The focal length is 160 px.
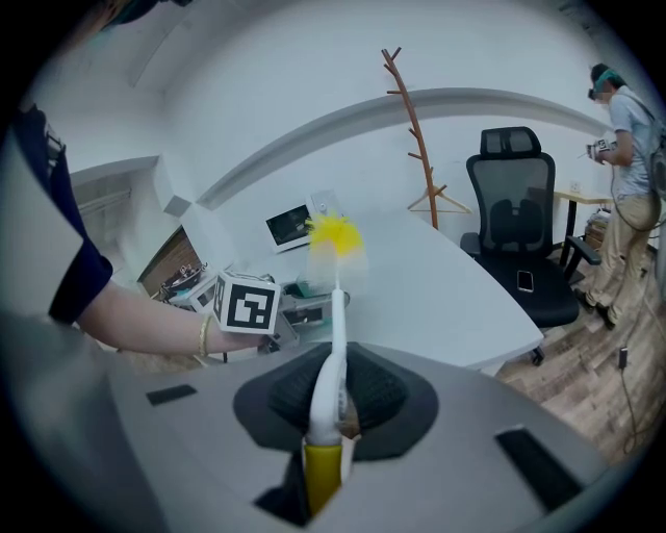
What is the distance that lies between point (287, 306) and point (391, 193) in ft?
3.604

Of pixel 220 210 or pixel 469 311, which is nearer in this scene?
pixel 469 311

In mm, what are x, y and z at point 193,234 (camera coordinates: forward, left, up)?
(1353, 1598, 337)

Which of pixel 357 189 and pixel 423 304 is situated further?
pixel 357 189

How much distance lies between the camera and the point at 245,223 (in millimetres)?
1302

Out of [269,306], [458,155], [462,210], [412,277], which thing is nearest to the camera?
[269,306]

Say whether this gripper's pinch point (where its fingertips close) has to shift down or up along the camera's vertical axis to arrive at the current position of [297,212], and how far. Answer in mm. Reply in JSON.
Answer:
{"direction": "up", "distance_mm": 334}

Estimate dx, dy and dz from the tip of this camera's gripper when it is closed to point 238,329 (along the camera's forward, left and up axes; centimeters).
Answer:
(5.2, 10.9, -2.2)

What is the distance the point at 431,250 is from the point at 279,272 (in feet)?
1.888

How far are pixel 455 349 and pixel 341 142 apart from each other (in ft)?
4.068

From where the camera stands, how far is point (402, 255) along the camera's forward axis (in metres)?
0.434

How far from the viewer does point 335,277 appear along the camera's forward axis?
144 millimetres

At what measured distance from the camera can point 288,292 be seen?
0.275 metres

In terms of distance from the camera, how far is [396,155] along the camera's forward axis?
91.1 centimetres

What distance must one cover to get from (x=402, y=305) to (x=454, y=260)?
0.189 meters

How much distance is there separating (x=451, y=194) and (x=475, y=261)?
3.184 feet

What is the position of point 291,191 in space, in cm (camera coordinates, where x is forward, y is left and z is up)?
(112.3, 35.7, 57.5)

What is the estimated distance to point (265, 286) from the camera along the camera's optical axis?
0.177 m

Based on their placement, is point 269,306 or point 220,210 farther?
point 220,210

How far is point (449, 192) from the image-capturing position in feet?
3.091

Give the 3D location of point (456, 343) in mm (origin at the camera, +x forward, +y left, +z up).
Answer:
(170, -160, -105)

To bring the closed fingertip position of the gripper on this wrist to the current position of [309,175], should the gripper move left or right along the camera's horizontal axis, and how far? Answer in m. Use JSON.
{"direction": "left", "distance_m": 0.204}

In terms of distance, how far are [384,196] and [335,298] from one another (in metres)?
1.103

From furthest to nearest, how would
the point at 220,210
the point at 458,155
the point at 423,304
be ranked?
the point at 220,210
the point at 458,155
the point at 423,304

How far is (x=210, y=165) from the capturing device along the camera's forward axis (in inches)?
39.42

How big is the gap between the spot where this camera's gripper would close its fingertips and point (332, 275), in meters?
0.059

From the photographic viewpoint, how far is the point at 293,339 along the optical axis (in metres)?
0.205
